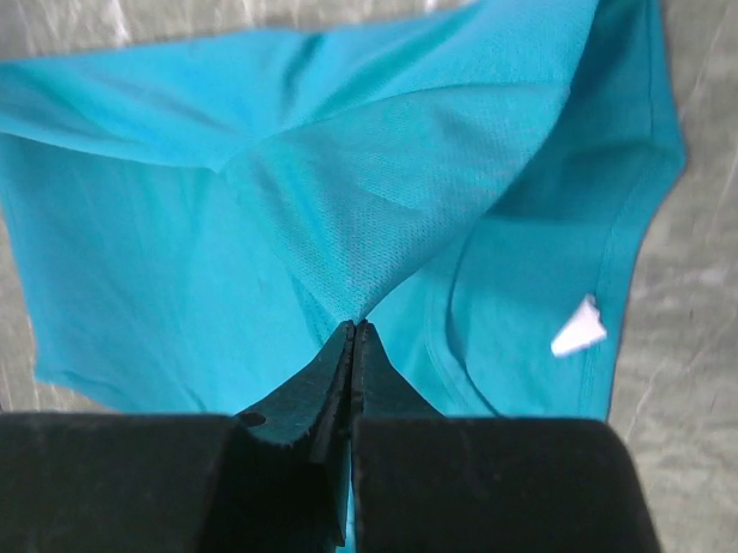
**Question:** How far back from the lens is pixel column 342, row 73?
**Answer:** ~24.5 cm

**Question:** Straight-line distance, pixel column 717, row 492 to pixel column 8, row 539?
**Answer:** ~28.1 cm

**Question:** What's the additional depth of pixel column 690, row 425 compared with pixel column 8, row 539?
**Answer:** ~18.8 cm

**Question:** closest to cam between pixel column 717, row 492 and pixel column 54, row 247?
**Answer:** pixel column 717, row 492

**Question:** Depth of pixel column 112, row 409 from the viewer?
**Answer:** ~50.5 cm

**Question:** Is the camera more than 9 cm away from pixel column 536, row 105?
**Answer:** yes

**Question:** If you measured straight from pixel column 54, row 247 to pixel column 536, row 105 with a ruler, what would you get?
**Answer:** ~46.5 cm

